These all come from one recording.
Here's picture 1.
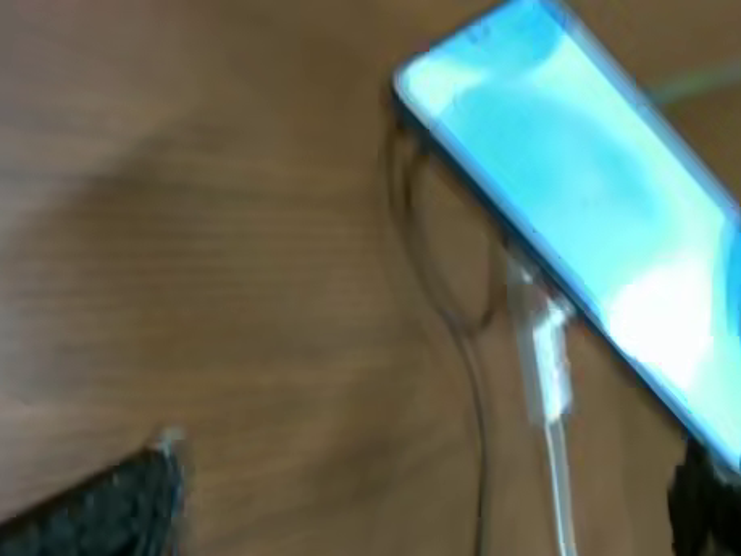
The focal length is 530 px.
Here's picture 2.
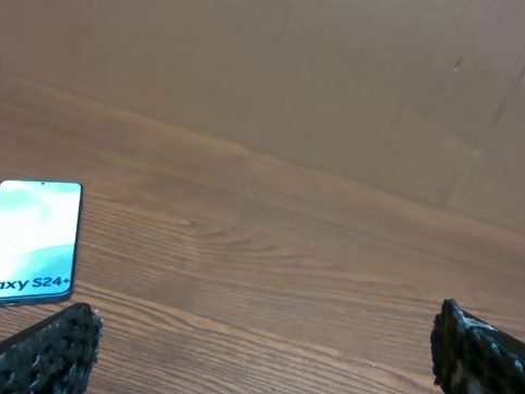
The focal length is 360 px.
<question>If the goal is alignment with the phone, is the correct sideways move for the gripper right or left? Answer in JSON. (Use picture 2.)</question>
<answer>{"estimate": "left"}</answer>
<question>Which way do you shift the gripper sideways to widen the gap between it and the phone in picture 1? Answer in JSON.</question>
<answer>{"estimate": "left"}</answer>
